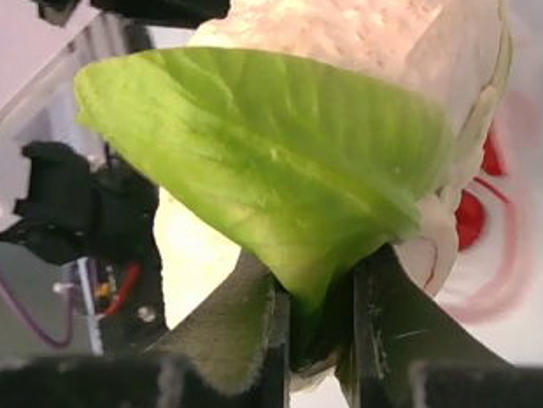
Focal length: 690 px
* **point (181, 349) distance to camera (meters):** 0.080
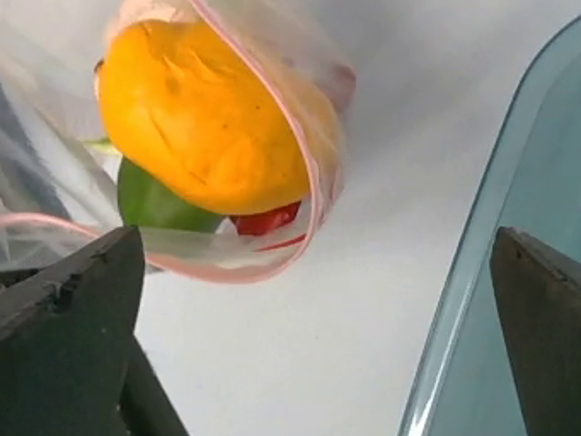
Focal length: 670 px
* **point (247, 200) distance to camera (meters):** 0.237
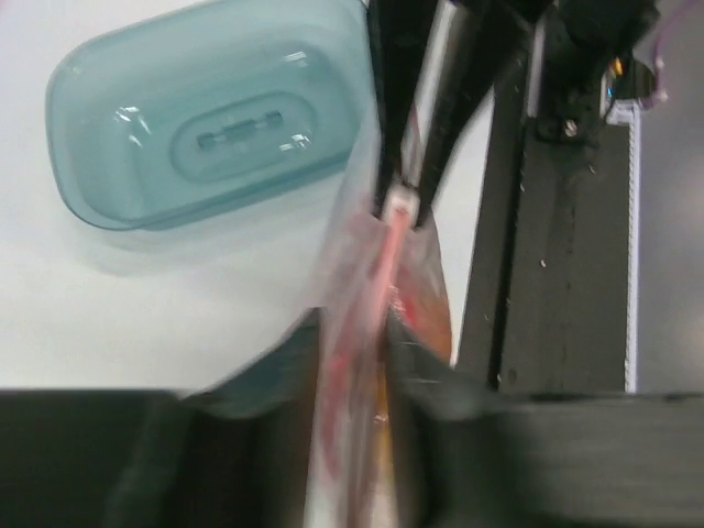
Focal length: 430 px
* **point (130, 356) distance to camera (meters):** 0.441
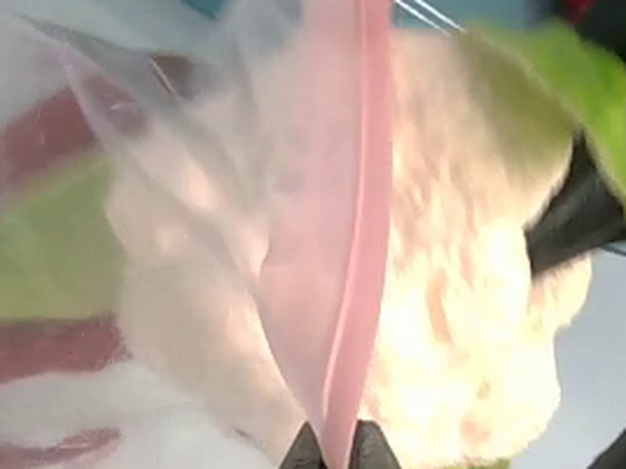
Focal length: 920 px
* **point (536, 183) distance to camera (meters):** 0.168
